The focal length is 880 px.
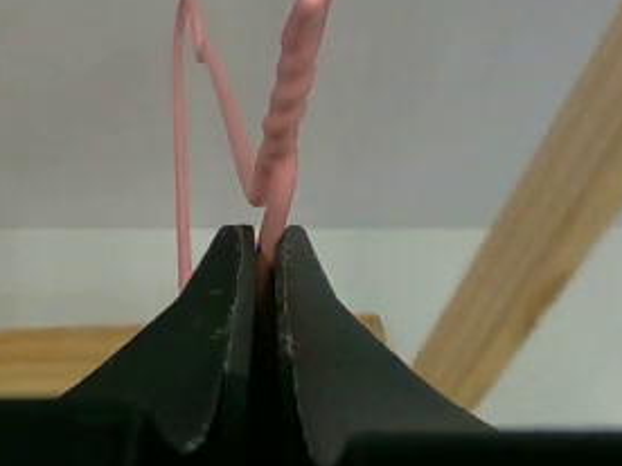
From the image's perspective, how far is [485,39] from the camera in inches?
25.62

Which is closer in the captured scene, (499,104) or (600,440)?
(600,440)

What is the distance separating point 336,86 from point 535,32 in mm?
153

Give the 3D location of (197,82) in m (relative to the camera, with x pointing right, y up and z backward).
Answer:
(-0.083, 0.110, -0.631)

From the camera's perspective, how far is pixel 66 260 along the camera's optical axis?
2.338 ft

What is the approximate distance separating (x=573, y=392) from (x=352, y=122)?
0.285 m

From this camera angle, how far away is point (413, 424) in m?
0.035

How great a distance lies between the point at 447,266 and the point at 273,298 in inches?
27.44

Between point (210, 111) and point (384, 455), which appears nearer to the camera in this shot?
point (384, 455)

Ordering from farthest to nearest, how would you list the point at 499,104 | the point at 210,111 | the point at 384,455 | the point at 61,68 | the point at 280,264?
the point at 499,104
the point at 210,111
the point at 61,68
the point at 280,264
the point at 384,455

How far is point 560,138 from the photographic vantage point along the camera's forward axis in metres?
0.384

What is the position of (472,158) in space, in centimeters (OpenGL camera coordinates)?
(13.6, 6.4, -75.6)

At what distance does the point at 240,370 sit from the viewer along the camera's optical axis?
8.9 cm

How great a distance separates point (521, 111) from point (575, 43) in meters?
0.074

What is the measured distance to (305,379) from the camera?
8.5 cm

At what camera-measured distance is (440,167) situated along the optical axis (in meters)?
0.757

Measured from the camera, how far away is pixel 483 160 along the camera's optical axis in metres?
0.761

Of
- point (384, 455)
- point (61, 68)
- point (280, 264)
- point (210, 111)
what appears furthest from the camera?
point (210, 111)

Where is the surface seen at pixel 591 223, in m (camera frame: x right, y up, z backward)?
(0.117, 0.005, -0.379)

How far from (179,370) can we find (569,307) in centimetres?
75.4

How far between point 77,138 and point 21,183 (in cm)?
6.6

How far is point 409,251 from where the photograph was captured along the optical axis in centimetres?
79.9

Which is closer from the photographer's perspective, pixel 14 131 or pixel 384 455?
pixel 384 455
